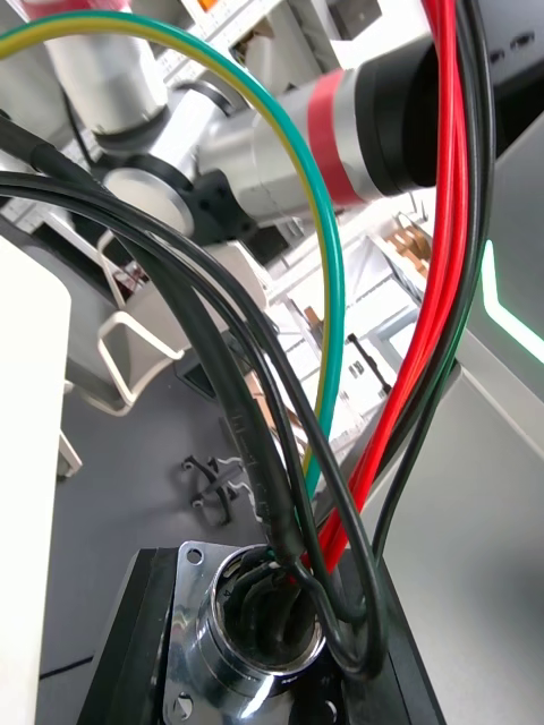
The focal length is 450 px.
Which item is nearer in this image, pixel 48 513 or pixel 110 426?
pixel 48 513

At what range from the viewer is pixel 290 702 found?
0.079 meters

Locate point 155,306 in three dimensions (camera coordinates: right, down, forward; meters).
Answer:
(-0.359, -0.175, 1.422)

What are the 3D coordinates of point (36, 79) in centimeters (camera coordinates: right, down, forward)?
(-109.9, -133.9, 208.8)

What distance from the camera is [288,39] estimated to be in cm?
225.2

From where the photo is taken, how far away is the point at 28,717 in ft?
1.238

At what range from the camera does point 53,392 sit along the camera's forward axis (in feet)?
2.107

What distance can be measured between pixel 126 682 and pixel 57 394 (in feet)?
2.109

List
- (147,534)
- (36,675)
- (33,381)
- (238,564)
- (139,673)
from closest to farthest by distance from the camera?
(139,673) → (238,564) → (36,675) → (33,381) → (147,534)

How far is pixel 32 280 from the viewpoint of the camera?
2.533 ft

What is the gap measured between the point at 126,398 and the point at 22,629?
2.766 ft

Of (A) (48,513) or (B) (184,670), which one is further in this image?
(A) (48,513)

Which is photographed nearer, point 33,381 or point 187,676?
point 187,676

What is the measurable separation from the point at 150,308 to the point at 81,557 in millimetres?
809

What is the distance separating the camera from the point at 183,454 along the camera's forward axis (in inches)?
88.34

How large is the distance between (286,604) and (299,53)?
2.790m

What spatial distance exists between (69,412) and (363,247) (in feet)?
6.236

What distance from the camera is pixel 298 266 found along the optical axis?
98.68 inches

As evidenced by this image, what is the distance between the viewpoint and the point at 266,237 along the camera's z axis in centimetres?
265.2

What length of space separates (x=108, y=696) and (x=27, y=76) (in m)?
2.683

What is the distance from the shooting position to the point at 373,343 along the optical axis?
9.449 feet

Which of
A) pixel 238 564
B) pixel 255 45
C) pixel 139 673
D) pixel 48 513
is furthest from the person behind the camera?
pixel 255 45

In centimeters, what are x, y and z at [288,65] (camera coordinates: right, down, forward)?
(10.7, -156.6, 232.5)
